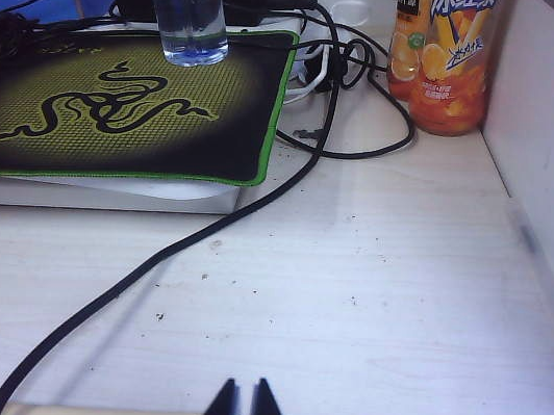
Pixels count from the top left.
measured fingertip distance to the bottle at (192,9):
34.7 cm
